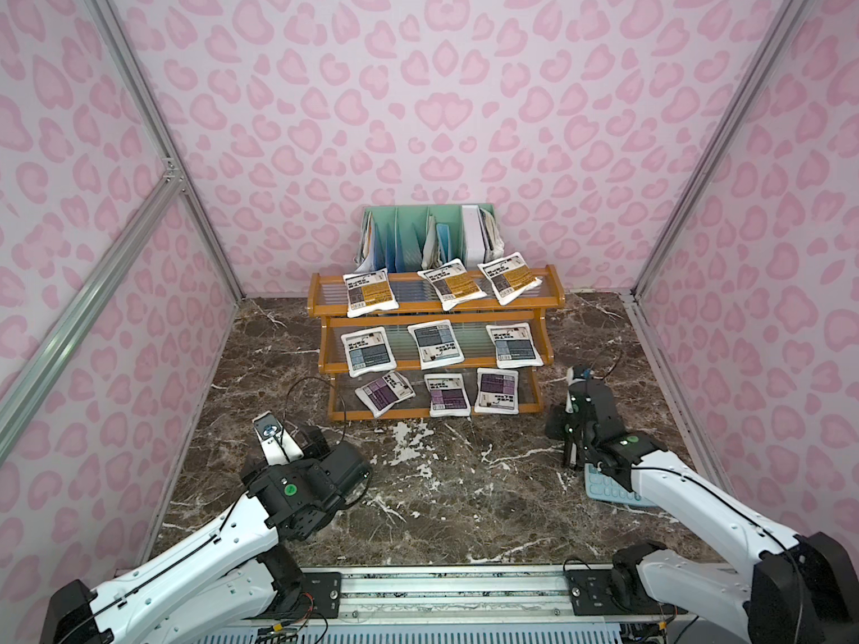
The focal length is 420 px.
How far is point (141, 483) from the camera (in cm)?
86.0
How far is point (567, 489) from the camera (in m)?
0.874
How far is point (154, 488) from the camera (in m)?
0.900
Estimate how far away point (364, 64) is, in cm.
82.9
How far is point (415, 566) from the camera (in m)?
0.793
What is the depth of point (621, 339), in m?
1.123
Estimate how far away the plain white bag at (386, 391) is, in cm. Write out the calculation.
Real span ≈ 11.4 cm
Edges: (365, 403), (407, 379)
Span in pixels = sqrt((407 - 365)^2 + (403 - 379)^2) = 48 px
Distance from the camera = focal length * real span / span in pixels = 420 * 11.4 / 48 = 99.8 cm
